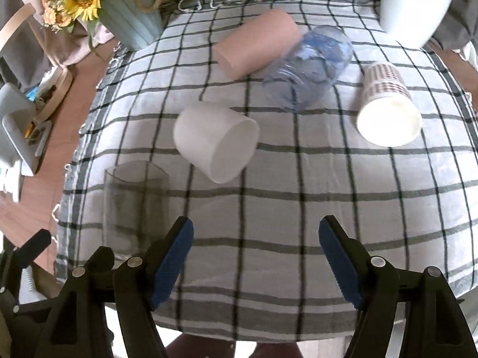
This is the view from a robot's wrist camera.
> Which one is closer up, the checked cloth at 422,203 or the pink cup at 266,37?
The checked cloth
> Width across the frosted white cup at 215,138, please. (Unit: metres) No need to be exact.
0.06 m
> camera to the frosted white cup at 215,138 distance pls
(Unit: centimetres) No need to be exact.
17 cm
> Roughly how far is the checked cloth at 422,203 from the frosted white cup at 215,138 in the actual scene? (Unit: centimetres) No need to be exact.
23 cm
